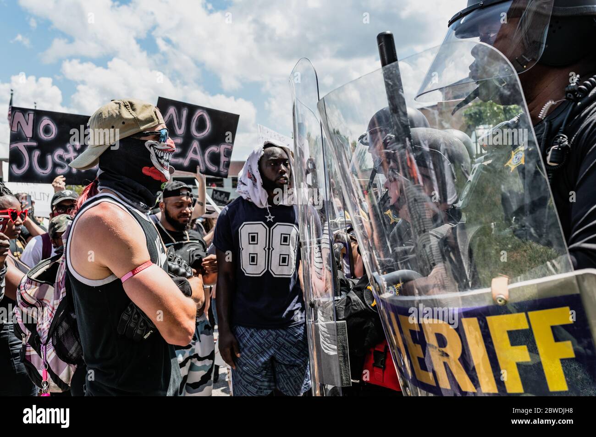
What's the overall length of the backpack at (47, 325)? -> around 45.4 centimeters
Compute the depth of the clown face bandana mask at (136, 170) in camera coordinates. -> around 170.0 centimeters
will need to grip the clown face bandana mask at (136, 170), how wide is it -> around 23.4 centimeters
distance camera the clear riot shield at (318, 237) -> around 148.1 centimeters
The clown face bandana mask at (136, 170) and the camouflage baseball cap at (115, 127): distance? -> around 13.0 centimeters
